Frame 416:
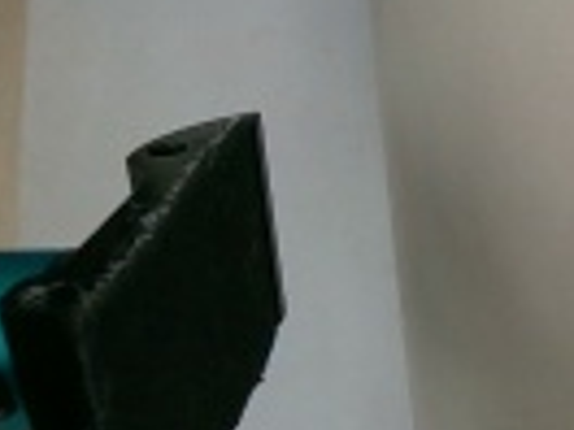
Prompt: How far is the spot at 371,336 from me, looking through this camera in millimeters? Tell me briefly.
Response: About 231 mm.

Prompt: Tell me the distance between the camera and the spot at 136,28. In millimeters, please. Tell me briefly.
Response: Estimated at 279 mm.

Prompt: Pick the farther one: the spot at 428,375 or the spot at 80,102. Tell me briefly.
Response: The spot at 80,102 is deeper.

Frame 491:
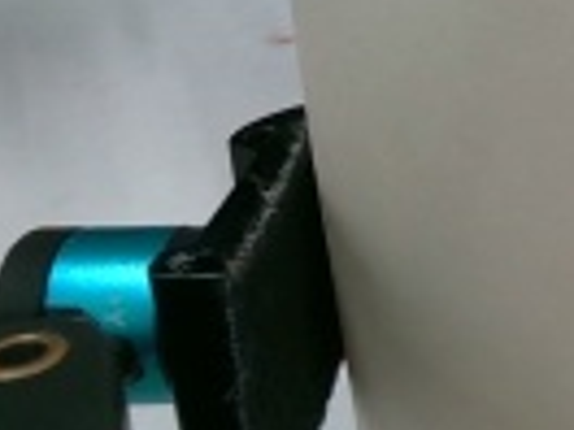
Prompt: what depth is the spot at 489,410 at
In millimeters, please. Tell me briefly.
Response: Roughly 80 mm.

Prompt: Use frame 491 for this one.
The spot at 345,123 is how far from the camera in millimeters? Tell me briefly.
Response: 77 mm or so.

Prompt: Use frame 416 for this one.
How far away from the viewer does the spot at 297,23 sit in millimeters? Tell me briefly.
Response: It's roughly 278 mm from the lens.

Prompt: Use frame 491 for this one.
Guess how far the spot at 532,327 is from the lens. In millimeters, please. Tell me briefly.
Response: Approximately 73 mm.

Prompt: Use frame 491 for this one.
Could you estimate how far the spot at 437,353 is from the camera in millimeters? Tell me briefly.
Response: Roughly 81 mm from the viewpoint.

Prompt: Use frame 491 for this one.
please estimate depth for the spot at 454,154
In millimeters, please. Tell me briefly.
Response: Roughly 69 mm from the viewpoint.

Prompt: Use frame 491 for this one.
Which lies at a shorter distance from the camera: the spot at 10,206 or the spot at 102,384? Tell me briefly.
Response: The spot at 102,384, I think.

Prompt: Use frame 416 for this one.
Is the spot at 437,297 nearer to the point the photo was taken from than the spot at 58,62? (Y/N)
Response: Y.

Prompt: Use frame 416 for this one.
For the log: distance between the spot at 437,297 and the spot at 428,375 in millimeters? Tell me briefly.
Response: That's roughly 9 mm.

